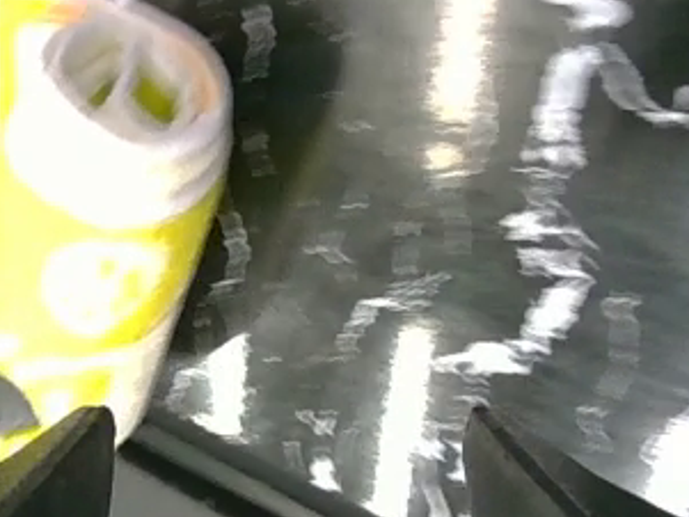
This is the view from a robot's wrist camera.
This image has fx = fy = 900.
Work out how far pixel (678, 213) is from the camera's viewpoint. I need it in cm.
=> 18.9
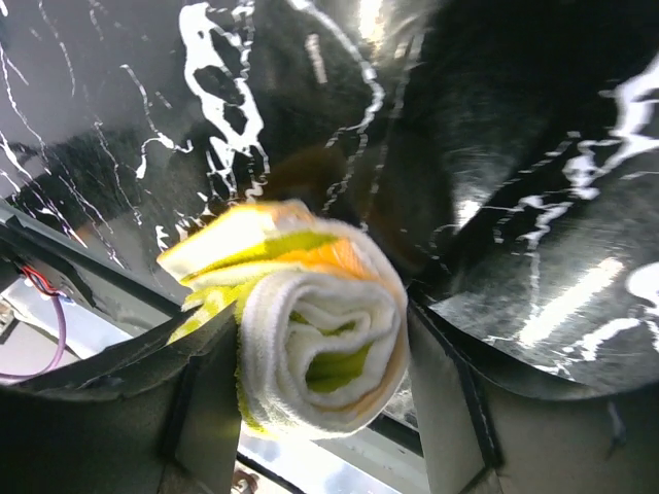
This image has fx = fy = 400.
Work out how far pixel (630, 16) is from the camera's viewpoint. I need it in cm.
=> 6.3
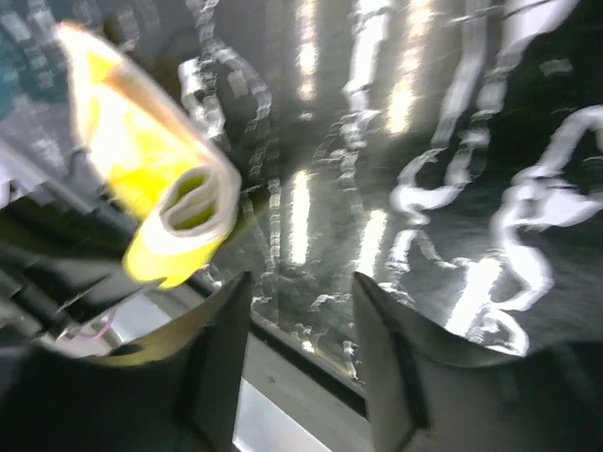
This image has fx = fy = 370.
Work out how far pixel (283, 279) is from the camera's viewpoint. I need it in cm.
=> 25.5
